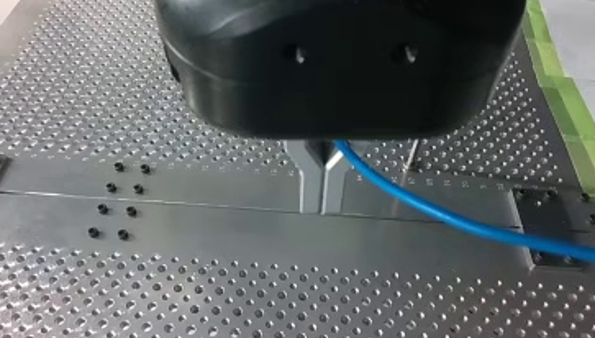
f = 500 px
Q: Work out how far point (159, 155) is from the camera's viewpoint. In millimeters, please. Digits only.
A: 586
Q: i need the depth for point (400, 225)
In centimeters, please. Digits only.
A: 53.4
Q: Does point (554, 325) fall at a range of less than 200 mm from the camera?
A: no
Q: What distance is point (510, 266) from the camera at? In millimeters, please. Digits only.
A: 507
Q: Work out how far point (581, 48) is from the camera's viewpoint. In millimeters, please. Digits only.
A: 770
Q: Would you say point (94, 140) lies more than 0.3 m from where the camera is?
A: yes
